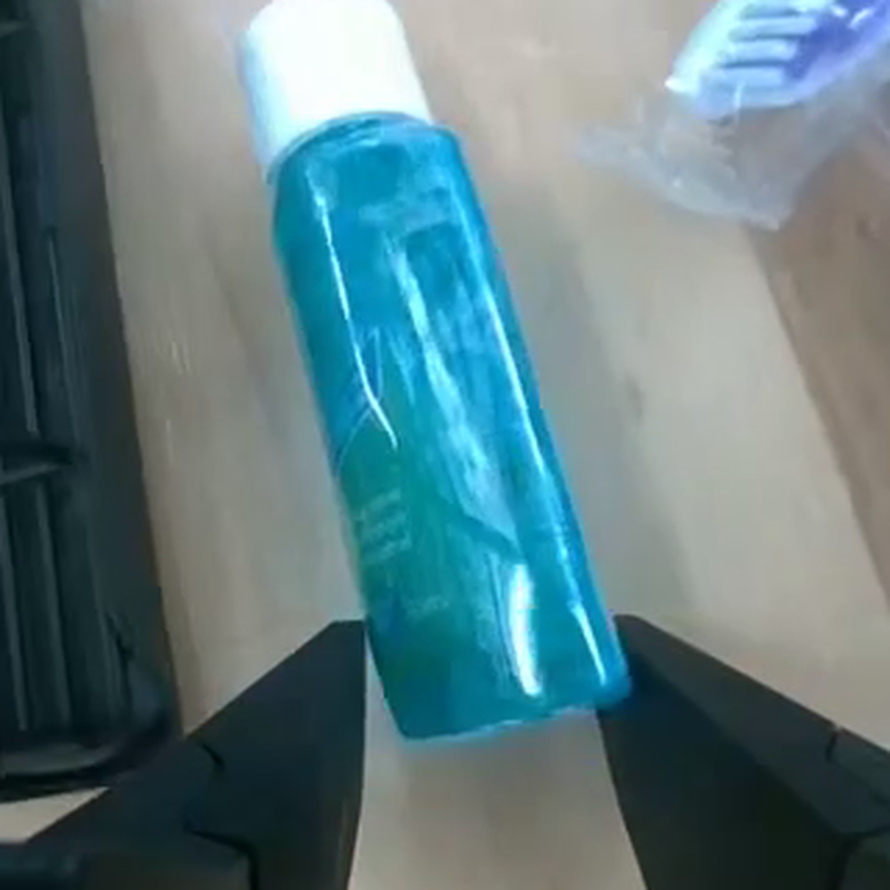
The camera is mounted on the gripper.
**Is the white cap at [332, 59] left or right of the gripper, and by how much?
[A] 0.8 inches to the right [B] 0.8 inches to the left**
[B]

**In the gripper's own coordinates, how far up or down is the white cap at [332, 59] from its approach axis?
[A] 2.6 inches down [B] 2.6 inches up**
[B]

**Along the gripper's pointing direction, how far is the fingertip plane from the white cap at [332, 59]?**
0.6 inches

